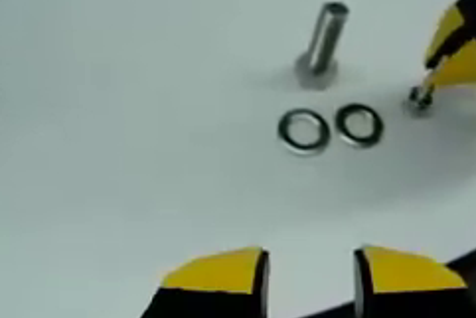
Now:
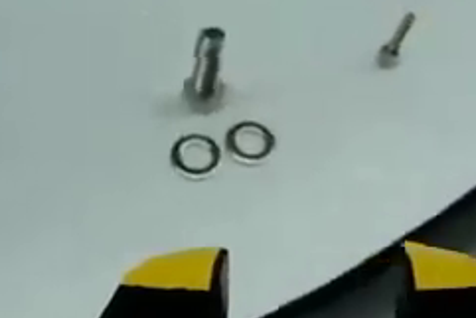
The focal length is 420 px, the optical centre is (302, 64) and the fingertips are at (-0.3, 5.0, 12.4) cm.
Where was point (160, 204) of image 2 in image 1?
[262, 178]
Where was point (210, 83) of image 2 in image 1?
[325, 60]
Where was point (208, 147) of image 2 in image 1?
[317, 124]
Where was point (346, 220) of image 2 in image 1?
[446, 216]
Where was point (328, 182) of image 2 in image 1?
[434, 175]
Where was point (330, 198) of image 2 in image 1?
[434, 191]
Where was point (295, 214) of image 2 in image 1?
[397, 204]
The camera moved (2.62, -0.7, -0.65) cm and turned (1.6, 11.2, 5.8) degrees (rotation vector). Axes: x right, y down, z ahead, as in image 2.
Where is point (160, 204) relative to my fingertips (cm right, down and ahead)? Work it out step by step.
Same point in image 1: (262, 178)
Lens distortion: too large to triangulate
Estimated depth ≈ 25.3 cm
Right of the camera ≈ -9.3 cm
Down from the camera ≈ 9.2 cm
From the fingertips = (right, down, depth) - fingertips = (-9.3, 9.2, 25.3) - (-0.3, 5.0, 12.4) = (-9.0, 4.2, 12.9) cm
If I closed now, would that point be between the fingertips? no
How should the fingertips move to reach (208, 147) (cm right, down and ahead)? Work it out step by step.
Same point in image 1: (317, 124)
Lens distortion: too large to triangulate
Estimated depth ≈ 29.2 cm
Right of the camera ≈ -6.7 cm
Down from the camera ≈ 6.0 cm
From the fingertips = (right, down, depth) - fingertips = (-6.7, 6.0, 29.2) - (-0.3, 5.0, 12.4) = (-6.4, 1.0, 16.8) cm
If I closed now, would that point be between the fingertips? no
